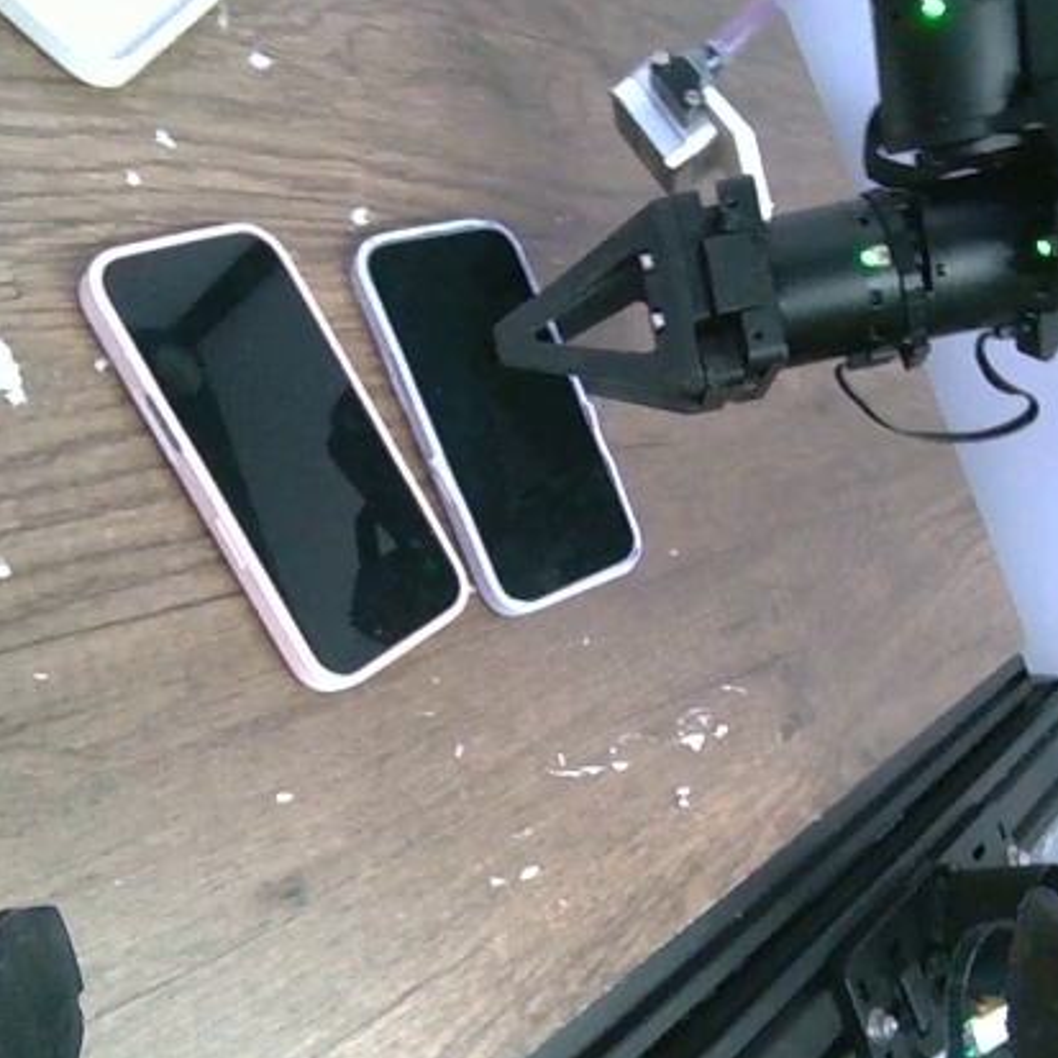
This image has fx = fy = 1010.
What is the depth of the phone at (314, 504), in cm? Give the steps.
Actual size ≈ 15.2 cm
Endpoints: (159, 238), (401, 654)
Size in pixels = sqrt((401 - 159)^2 + (654 - 238)^2) = 481 px
Depth = focal length * actual size / size in pixels = 1010 * 15.2 / 481 = 31.9 cm
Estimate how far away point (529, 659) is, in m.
0.39
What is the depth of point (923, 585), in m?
0.62
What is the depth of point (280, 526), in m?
0.32
